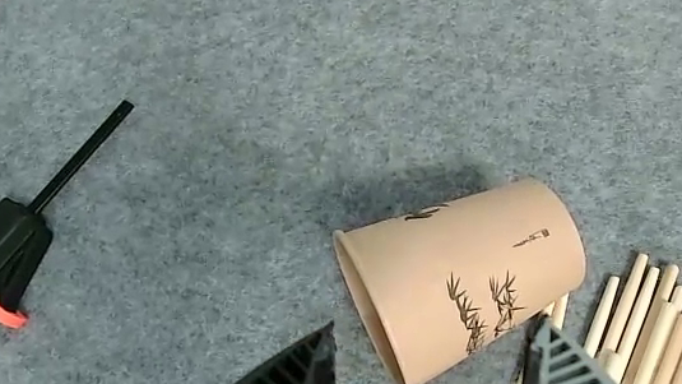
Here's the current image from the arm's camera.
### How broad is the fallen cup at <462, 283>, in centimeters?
5.8 centimeters

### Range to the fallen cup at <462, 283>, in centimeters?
21.4 centimeters

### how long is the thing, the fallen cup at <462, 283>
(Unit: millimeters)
105 millimeters

